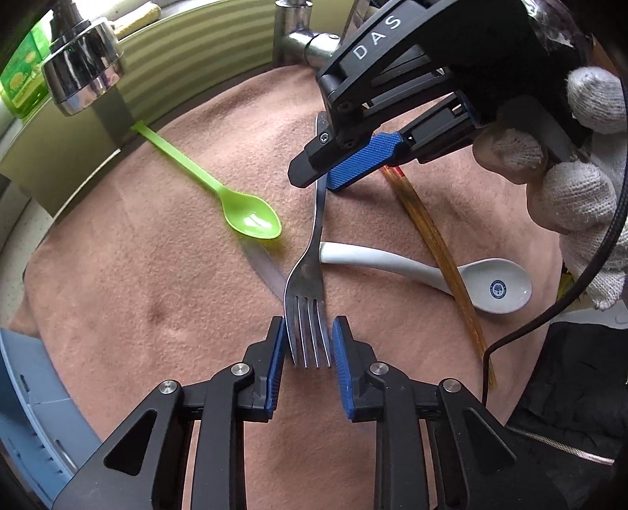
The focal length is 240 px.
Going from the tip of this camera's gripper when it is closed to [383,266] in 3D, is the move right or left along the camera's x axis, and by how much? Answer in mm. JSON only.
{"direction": "right", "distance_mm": 41}

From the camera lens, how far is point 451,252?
156 millimetres

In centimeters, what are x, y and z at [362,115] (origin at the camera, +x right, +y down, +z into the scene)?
(2.3, -6.3, 8.9)

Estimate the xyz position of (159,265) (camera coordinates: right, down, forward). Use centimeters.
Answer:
(-9.0, 0.3, 12.6)

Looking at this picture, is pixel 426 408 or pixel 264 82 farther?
pixel 264 82

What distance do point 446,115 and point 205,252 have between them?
0.521ft

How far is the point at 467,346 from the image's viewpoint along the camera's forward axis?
0.141 m

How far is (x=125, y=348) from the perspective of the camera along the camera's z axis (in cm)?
11.2

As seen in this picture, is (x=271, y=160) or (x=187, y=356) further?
(x=271, y=160)

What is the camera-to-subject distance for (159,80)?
154mm

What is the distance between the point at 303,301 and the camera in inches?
5.16

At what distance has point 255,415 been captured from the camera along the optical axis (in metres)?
0.065

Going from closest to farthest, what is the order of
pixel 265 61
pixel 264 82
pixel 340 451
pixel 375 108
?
1. pixel 375 108
2. pixel 340 451
3. pixel 264 82
4. pixel 265 61

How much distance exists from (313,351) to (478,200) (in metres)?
0.187

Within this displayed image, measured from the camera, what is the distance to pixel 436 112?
104 millimetres

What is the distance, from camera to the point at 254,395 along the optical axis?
69mm

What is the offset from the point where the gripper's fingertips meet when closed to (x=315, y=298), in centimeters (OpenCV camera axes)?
(0.4, -1.4, 0.2)

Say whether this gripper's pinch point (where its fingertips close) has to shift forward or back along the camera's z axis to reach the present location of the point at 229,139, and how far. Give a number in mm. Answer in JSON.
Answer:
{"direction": "forward", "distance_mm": 27}

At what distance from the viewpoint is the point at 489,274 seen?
14.5 cm

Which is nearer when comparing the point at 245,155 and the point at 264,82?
the point at 245,155

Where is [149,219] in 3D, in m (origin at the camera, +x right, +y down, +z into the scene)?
(-0.105, -0.027, 0.132)

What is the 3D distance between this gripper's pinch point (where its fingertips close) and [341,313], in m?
0.019

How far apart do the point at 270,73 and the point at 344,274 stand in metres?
0.199

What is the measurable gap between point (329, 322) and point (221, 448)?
0.096 m

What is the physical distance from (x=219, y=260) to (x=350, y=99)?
10.7cm

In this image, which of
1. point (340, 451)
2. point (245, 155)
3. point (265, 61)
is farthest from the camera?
point (265, 61)

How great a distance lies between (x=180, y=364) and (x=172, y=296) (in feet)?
0.131
